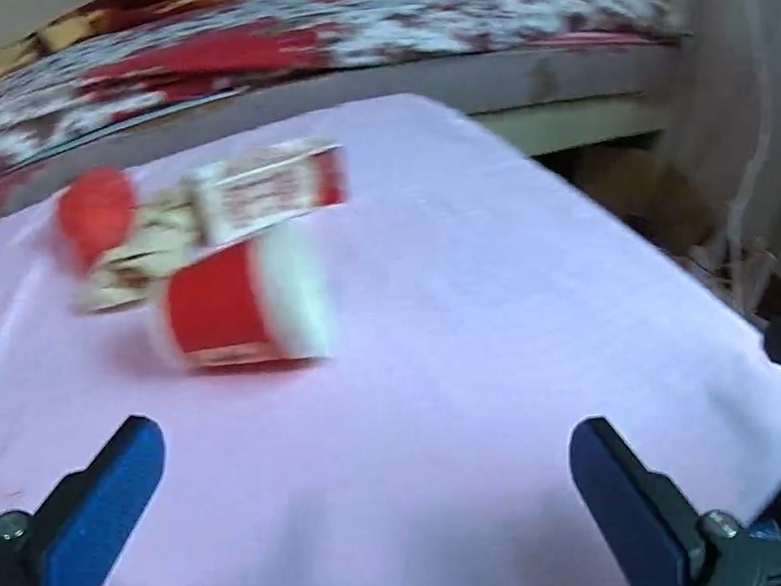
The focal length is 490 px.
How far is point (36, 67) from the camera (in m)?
0.834
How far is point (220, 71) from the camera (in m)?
0.545
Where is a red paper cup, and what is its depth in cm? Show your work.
Pixel: (254, 301)
Edge pixels: (228, 246), (250, 363)
Size in the image = sqrt((250 - 228)**2 + (363 - 246)**2) = 119 px
Real size ~ 5.9 cm
Distance = focal length * real size / size in the image = 490 * 5.9 / 119 = 24.3 cm
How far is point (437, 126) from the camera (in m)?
0.482
